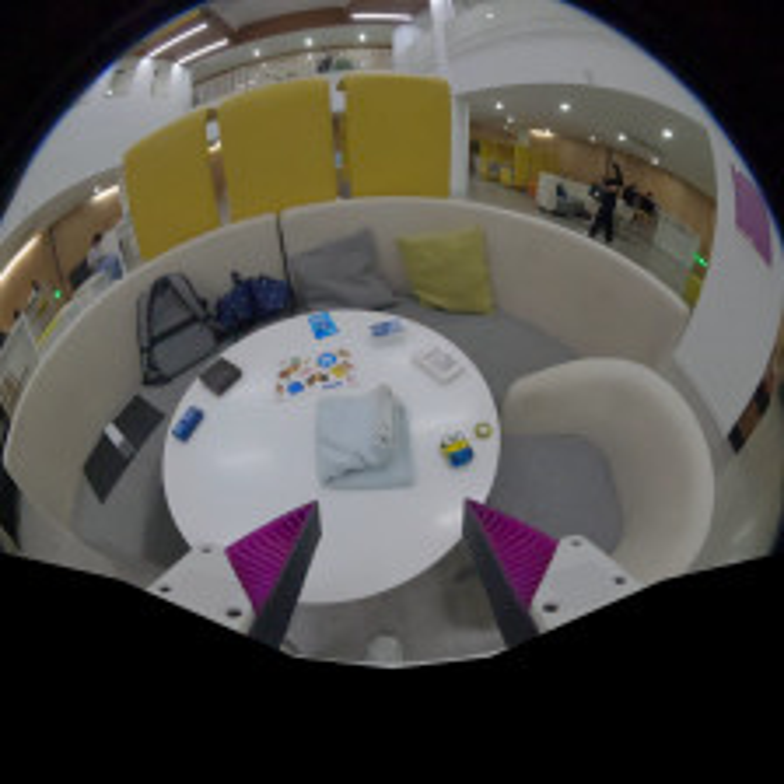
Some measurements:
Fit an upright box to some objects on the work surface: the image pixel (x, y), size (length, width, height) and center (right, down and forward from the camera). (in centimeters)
- light blue folded cloth: [362, 442]; [21.6, 19.2, 5.3]; [-6.0, 8.4, 60.7] cm

